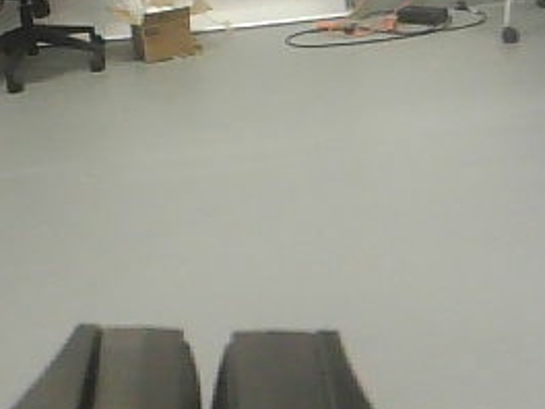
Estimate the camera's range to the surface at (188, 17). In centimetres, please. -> Roughly 375.9cm.
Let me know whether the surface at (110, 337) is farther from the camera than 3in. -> Yep.
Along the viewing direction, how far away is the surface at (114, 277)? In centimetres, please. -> Roughly 220.4cm.
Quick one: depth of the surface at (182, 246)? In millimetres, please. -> Roughly 2320mm.
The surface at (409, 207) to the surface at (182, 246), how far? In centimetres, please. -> Roughly 53.7cm.
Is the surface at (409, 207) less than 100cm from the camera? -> Nope.
